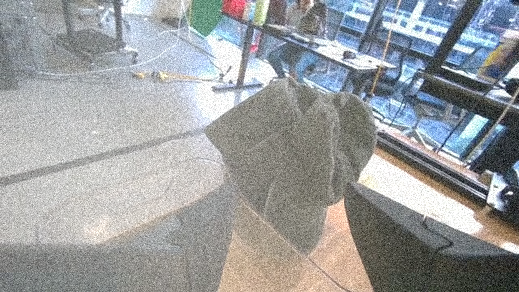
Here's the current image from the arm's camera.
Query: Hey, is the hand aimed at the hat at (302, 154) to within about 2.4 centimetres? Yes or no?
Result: no
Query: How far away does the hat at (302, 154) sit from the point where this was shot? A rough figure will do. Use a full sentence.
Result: Seen from the camera, the hat at (302, 154) lies at a depth of 25 centimetres.
